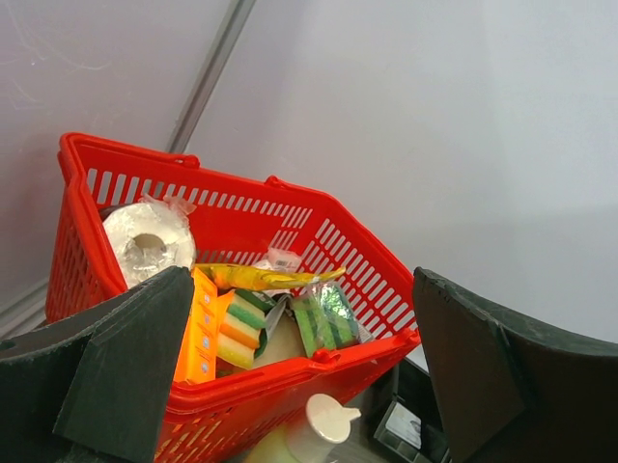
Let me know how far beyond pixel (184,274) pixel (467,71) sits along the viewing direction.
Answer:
Close to 51.1 cm.
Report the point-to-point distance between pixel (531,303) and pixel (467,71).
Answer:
I get 49.5 cm.
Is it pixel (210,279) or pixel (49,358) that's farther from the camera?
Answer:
My answer is pixel (210,279).
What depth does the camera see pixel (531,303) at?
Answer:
80.0 cm.
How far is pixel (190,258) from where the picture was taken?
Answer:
Approximately 39.1 cm.
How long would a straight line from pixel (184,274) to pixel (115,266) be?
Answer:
15.8 cm
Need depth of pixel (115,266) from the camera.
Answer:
26.7 cm, roughly.
